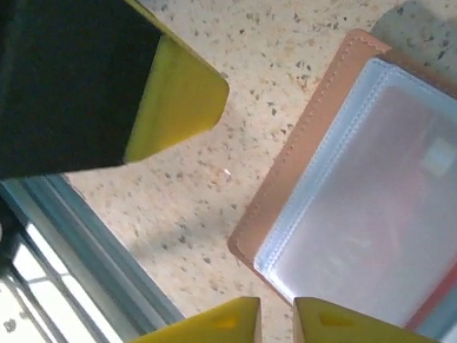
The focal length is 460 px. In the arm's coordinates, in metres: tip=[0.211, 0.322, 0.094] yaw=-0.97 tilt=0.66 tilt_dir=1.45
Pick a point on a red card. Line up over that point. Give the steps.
Red card: pixel (410, 198)
Going straight down, the gripper lands at: (385, 243)
Error right in the picture: about 0.009 m
Error up in the picture: about 0.016 m
Picture right, in the arm's axes = (cos(yaw), sin(yaw)) = (cos(-0.97), sin(-0.97)) = (0.565, -0.825)
Picture up, in the arm's axes = (-sin(yaw), cos(yaw)) = (0.825, 0.565)
Move = error right * picture right + error up * picture up = 0.009 * (0.565, -0.825) + 0.016 * (0.825, 0.565) = (0.018, 0.002) m
Target = tip + move = (0.211, 0.322) + (0.018, 0.002) = (0.229, 0.324) m
Distance to move = sqrt(0.018^2 + 0.002^2) = 0.018 m
Already lined up (within 0.02 m)? 0.018 < 0.02, so yes
